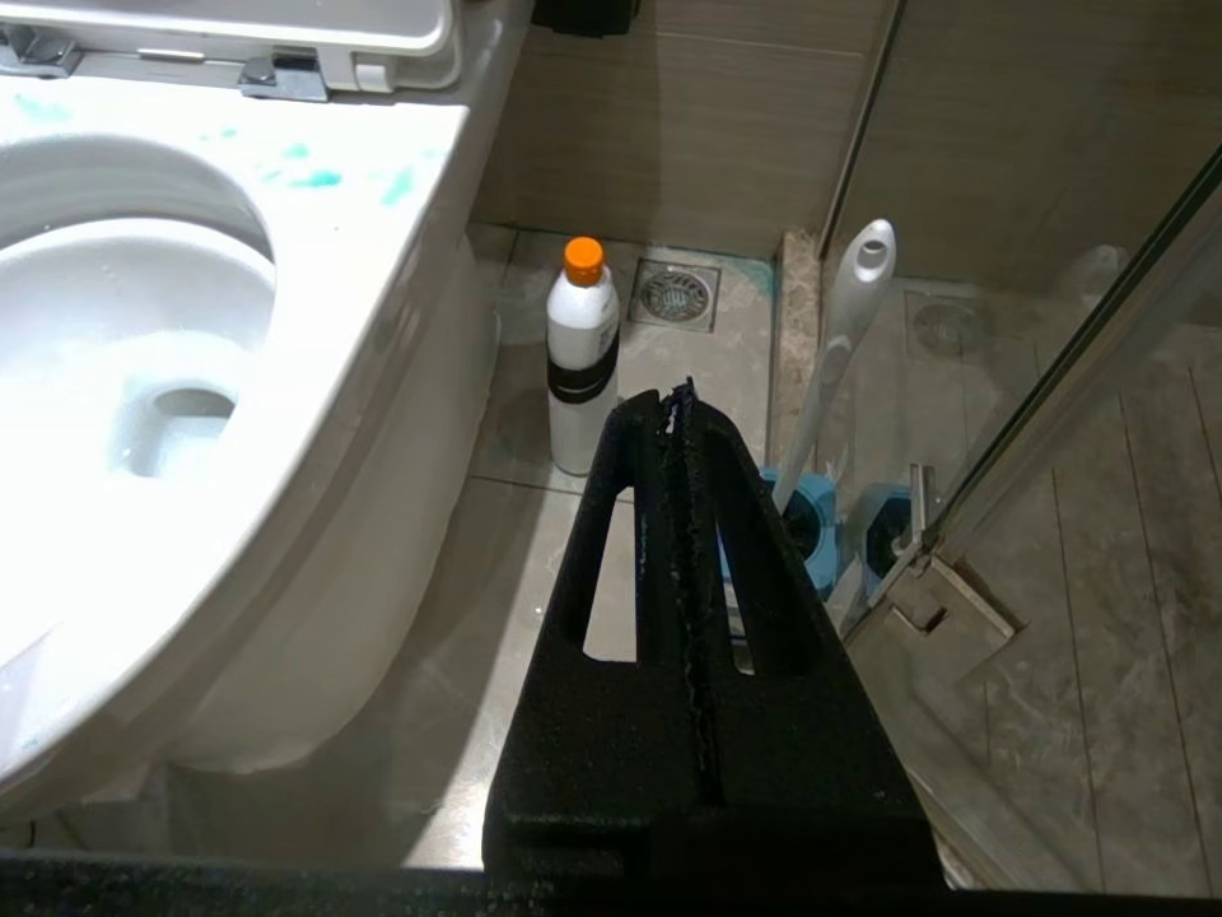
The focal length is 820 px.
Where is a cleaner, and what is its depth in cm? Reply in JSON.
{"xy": [579, 358], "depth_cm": 69.3}
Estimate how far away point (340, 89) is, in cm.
50.9
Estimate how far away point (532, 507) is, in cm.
80.8
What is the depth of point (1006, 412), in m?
0.352
